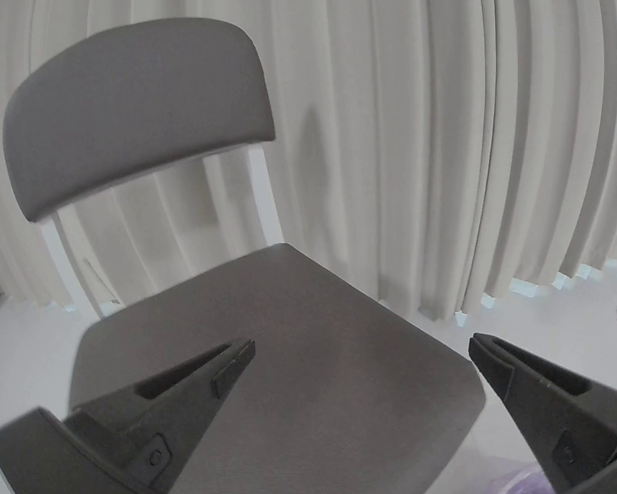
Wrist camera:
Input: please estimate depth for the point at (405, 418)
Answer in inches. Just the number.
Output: 5.5
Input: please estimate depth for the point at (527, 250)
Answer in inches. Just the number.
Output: 24.2
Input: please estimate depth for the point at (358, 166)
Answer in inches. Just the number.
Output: 20.7
